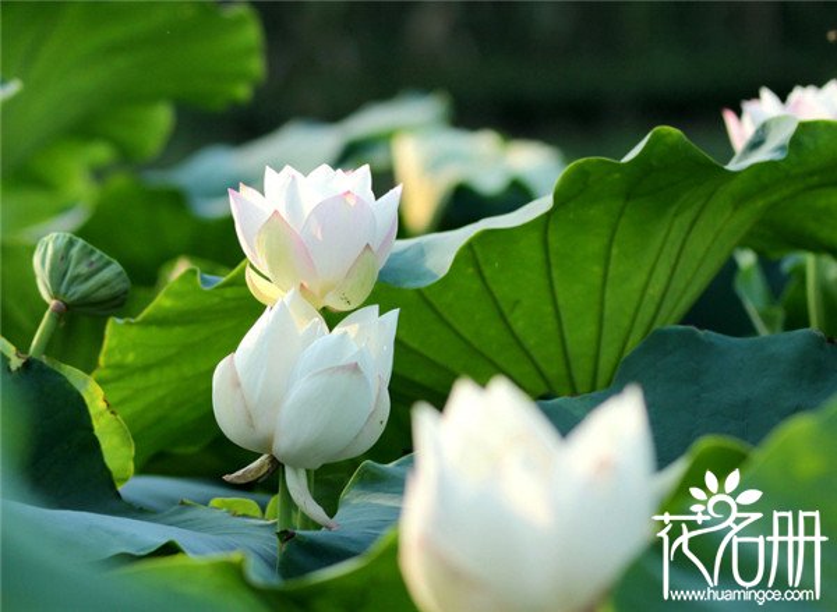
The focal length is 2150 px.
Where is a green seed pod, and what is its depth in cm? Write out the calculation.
Location: (78, 275)
Edge pixels: (35, 250), (124, 301)
Span in pixels = √((124 − 35)² + (301 − 250)²) = 103 px
Actual span ≈ 6.9 cm
Distance = focal length × actual span / span in pixels = 2150 × 6.9 / 103 = 144.0 cm
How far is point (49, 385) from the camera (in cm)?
135.2
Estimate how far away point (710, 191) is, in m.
1.494
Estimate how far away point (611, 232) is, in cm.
151.7
